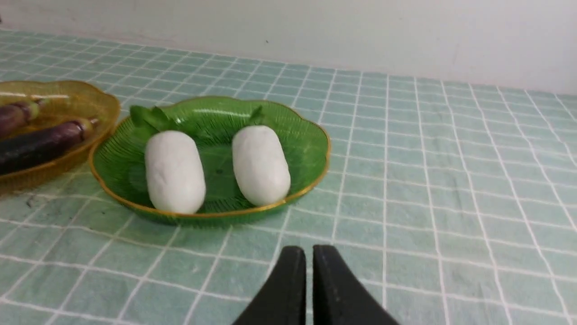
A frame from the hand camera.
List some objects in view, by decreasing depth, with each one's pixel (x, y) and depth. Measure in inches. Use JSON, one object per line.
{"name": "yellow plate", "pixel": [69, 100], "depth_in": 22.0}
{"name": "purple eggplant", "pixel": [13, 116], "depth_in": 19.9}
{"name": "green plate", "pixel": [116, 161], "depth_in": 17.8}
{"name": "purple eggplant", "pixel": [22, 151], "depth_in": 17.1}
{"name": "white radish", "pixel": [261, 173], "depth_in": 15.8}
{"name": "white radish", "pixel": [176, 183], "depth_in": 15.0}

